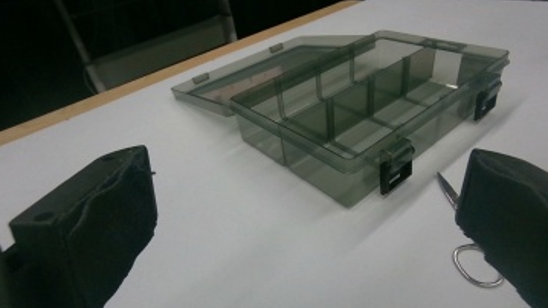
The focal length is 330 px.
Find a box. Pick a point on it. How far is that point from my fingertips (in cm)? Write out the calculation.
Where the fingertips would meet: at (312, 181), depth ≈ 11.2 cm
Box: at (364, 115), depth ≈ 28.8 cm
Forward = object depth - fingertip depth = 28.8 - 11.2 = 17.6 cm
Right of the fingertips ≈ 6.1 cm
Down from the fingertips ≈ -5.4 cm
Distance = √(forward² + right² + down²) = √(17.6² + 6.1² + (-5.4)²) = 19.4 cm
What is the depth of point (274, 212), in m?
0.22
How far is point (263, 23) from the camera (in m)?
2.01
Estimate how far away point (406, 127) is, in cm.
21.1
